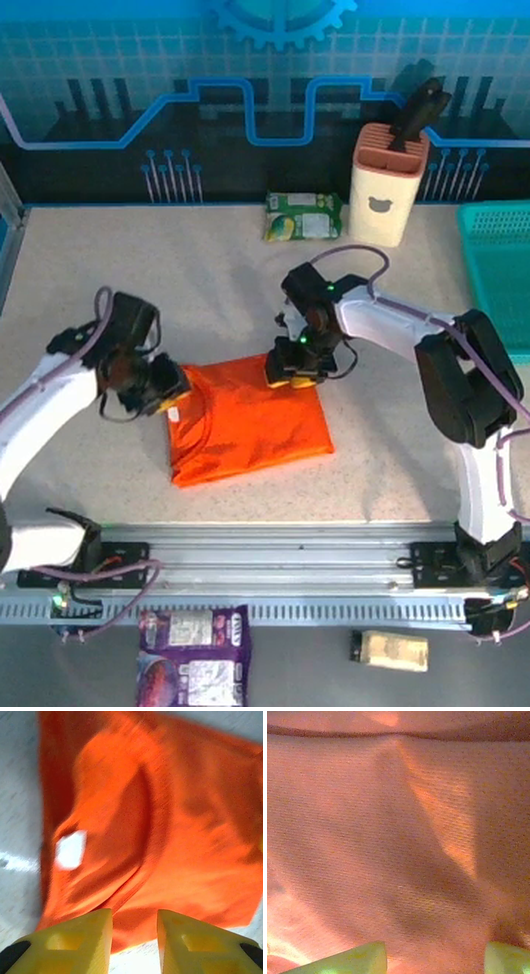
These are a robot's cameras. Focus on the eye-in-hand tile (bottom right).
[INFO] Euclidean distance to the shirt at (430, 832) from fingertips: 1.8in.
